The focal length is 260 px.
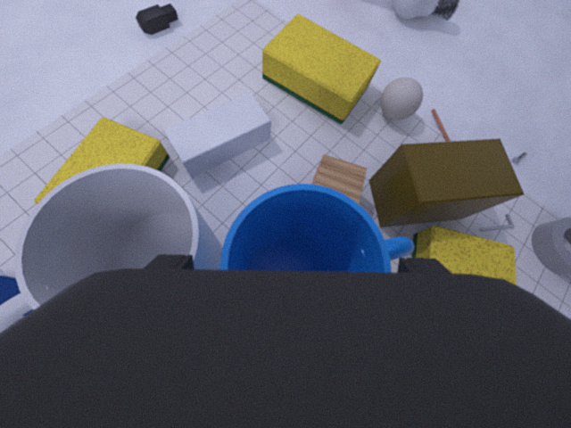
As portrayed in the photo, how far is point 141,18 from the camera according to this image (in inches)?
10.80

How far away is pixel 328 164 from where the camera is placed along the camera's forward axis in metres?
0.211

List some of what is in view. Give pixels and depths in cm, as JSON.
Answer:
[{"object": "ball", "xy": [401, 98], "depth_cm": 24.7}, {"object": "hex key", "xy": [503, 226], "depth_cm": 24.8}, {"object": "mug", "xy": [309, 234], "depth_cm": 18.4}, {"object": "block", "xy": [219, 134], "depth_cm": 22.0}, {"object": "sponge", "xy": [318, 68], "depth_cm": 24.6}, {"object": "cube", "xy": [341, 176], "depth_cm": 20.9}]

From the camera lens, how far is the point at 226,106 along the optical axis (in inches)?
9.01

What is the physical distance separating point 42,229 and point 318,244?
0.538ft

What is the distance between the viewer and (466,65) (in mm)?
321

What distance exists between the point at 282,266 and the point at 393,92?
19.6 cm

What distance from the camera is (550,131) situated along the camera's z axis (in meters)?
0.300

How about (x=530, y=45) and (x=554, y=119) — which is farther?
(x=530, y=45)

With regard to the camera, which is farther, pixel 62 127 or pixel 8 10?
pixel 8 10

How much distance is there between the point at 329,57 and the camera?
25.1 centimetres

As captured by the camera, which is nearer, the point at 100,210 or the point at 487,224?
the point at 100,210

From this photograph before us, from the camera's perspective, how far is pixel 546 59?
0.339m

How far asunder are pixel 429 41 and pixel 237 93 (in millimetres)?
257

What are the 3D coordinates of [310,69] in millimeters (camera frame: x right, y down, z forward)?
(24, -136, 244)

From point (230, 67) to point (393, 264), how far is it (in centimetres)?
26.2

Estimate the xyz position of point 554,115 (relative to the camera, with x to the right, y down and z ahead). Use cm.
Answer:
(32.1, -11.8, 30.9)

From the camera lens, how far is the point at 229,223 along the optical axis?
0.227 metres
